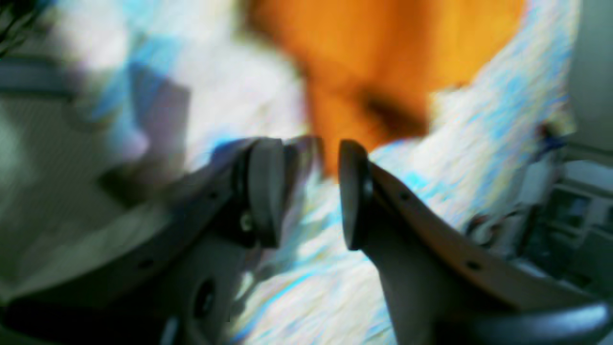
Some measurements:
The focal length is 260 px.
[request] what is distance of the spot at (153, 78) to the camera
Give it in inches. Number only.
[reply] 3
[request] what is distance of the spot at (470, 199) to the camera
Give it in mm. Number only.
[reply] 435
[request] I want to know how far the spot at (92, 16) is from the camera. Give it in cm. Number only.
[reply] 7
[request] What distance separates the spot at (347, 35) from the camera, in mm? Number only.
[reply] 132
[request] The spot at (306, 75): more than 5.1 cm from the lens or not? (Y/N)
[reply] Y
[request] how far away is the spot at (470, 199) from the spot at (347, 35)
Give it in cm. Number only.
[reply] 41
